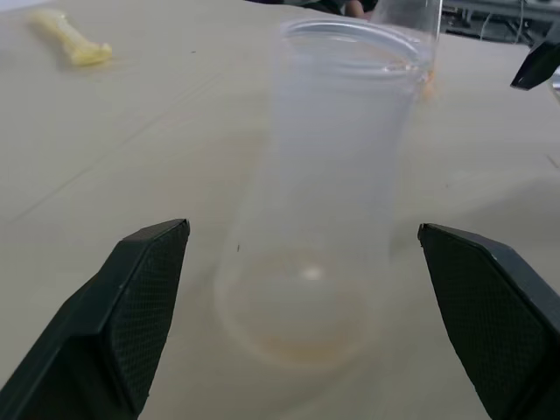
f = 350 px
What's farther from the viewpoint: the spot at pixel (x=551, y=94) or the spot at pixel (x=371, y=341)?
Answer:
spot at pixel (x=551, y=94)
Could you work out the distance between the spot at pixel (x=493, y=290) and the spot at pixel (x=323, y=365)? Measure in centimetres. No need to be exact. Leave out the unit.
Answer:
10
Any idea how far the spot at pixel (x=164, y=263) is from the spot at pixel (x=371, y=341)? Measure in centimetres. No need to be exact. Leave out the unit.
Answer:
11
